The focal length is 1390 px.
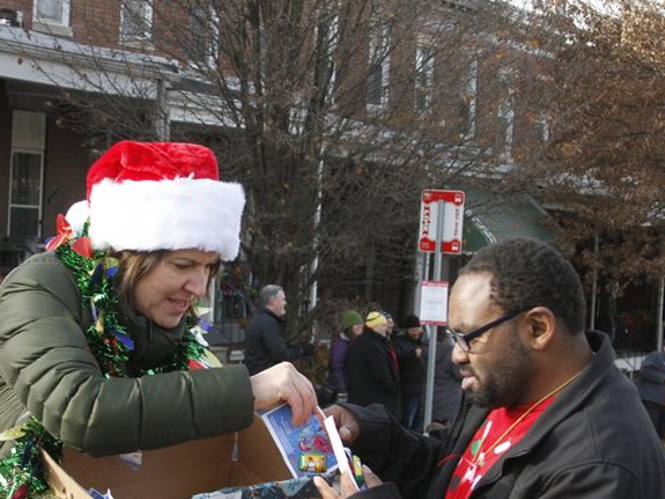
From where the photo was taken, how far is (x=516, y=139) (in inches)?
692

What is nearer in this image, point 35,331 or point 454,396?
point 35,331

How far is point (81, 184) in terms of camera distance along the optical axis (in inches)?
867

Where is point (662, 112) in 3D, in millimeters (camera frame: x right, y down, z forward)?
(5572, -2312, 24047)

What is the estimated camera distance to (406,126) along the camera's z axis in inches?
604

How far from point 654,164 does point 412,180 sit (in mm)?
9927

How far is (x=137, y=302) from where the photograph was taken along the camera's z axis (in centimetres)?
326

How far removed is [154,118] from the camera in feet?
51.9

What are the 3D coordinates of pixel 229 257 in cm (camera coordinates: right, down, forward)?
(-25, 2, 339)

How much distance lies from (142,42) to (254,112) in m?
1.61

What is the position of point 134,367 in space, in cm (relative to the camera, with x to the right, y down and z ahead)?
(-47, 28, 331)

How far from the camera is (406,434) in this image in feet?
11.3

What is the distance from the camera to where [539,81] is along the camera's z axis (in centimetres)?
1884

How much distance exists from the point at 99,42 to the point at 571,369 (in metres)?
14.1

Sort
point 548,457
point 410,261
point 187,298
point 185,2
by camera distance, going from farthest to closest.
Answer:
point 410,261, point 185,2, point 187,298, point 548,457

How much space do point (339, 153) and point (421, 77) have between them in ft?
4.09

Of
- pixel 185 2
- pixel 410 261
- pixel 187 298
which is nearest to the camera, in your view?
pixel 187 298

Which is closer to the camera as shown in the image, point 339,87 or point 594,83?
point 339,87

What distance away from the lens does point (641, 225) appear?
24.9 m

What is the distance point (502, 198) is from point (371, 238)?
226cm

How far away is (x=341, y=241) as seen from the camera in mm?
15183

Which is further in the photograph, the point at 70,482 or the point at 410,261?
the point at 410,261

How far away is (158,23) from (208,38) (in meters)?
0.61
